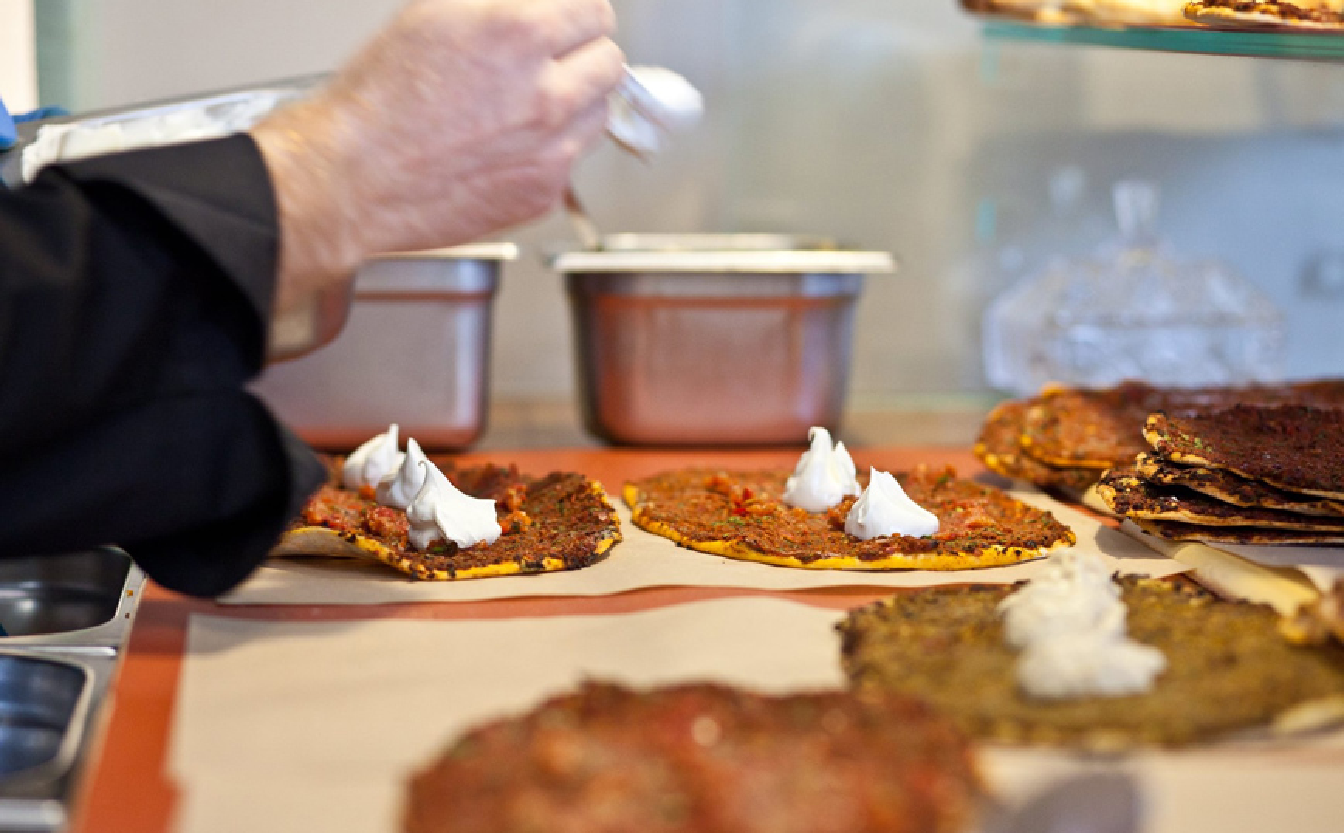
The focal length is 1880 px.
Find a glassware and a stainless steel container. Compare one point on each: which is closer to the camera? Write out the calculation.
Glassware: at (1132, 316), depth ≈ 120.1 cm
Stainless steel container: at (714, 335), depth ≈ 106.1 cm
Depths: 106.1 < 120.1
Closer to the camera: stainless steel container
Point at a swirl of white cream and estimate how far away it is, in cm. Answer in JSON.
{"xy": [1076, 634], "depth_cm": 61.7}
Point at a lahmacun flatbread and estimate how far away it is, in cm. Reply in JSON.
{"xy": [826, 541], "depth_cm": 79.6}
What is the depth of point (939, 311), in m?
1.316
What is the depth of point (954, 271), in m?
1.311
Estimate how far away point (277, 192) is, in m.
0.640
